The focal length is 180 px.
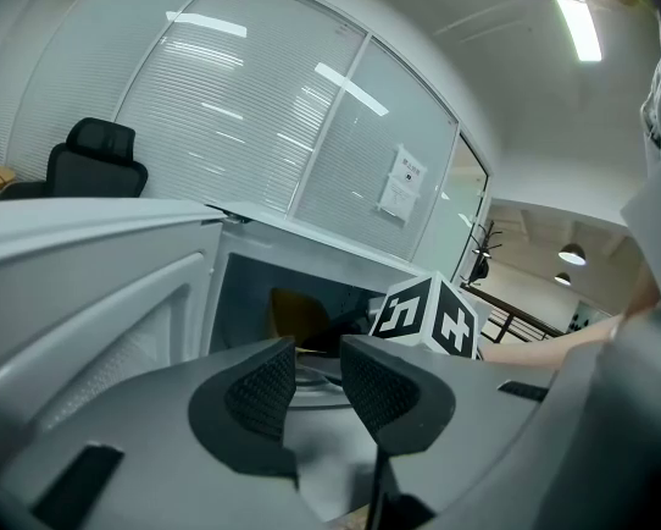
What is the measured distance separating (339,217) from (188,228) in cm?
103.4

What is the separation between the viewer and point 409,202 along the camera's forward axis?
48.83 inches

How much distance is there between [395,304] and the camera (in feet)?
0.504

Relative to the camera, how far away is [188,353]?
0.122 m

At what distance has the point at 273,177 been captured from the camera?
0.832 m

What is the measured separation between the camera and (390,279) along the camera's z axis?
20.8cm

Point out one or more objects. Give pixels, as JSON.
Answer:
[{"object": "container", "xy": [290, 312]}]

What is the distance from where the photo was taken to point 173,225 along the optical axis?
0.197ft

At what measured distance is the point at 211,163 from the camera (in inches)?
26.83

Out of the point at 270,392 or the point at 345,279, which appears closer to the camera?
the point at 270,392

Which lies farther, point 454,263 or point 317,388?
point 454,263

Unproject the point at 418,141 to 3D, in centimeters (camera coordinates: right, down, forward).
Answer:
(65.2, -87.4, 109.6)

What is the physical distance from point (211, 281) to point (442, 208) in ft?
5.872

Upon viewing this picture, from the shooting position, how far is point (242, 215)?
133 mm

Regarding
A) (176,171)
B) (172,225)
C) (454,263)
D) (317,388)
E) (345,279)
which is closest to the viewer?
(172,225)

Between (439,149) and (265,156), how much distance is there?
4.383 feet

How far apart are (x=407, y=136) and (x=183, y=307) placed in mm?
1458

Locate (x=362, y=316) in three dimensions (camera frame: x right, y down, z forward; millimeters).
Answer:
(39, 63, 222)
